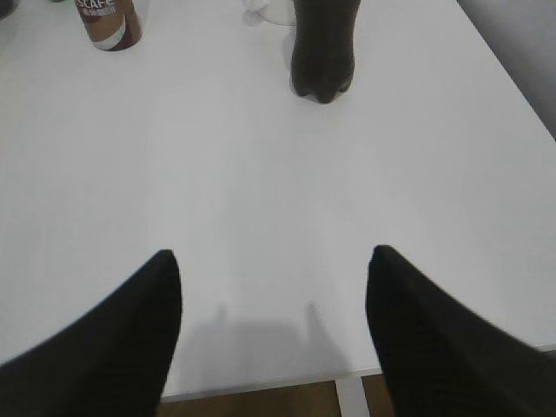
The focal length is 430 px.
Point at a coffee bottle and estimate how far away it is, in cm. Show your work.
Location: (110, 21)
Edges: (85, 25), (139, 25)
Size in the image = 139 - 85 = 54 px
Actual size ≈ 5.4 cm
Depth = focal length · actual size / size in the image = 430 · 5.4 / 54 = 43.0 cm
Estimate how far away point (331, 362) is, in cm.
26.5
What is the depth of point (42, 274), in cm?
30.3
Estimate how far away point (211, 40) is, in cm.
46.0
